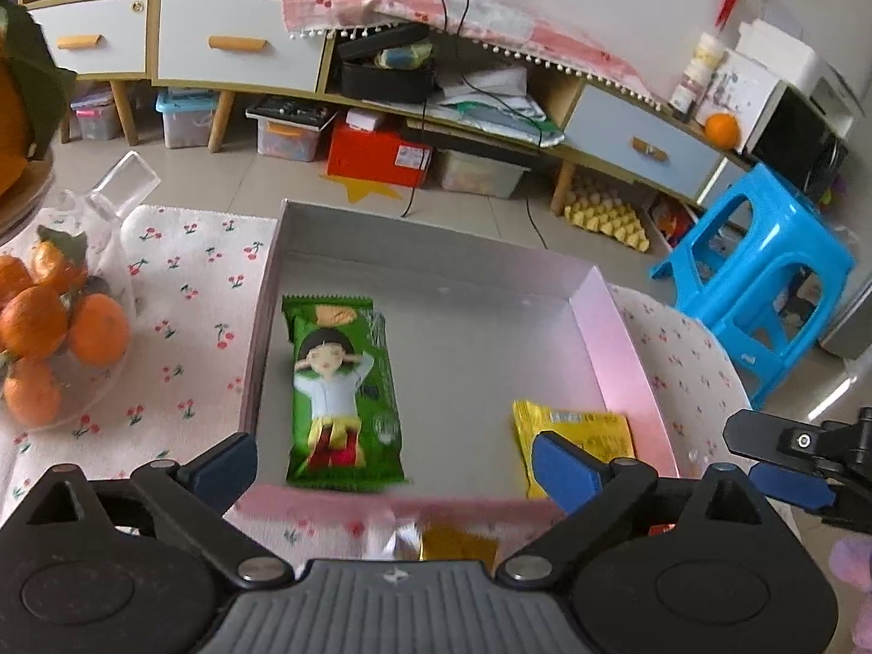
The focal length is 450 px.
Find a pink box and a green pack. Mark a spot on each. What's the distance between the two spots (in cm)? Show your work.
Pink box: at (487, 322), depth ≈ 32.8 cm
Green pack: at (345, 410), depth ≈ 19.7 cm
Offset across the image ≈ 9.9 cm
Depth offset = 32.8 - 19.7 = 13.1 cm
Straight-line distance = sqrt(offset across the image^2 + depth offset^2) = sqrt(9.9^2 + 13.1^2) = 16.4 cm
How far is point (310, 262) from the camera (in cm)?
31.5
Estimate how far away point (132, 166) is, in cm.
20.4
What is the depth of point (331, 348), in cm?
21.9
